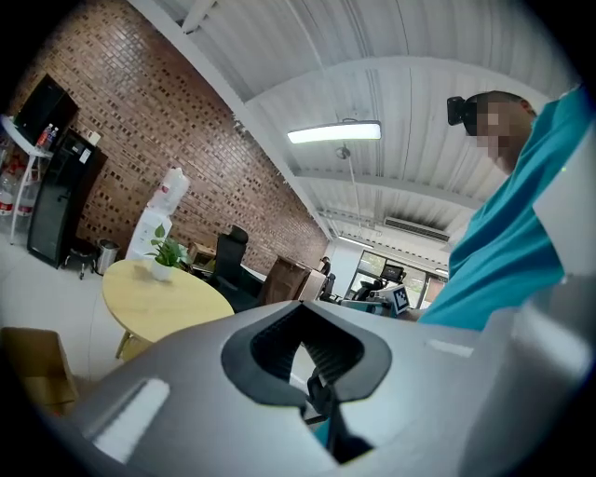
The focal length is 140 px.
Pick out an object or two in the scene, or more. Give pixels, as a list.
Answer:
- box (32,363)
- table (164,300)
- potted plant (164,253)

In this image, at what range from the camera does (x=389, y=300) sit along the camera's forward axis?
335mm
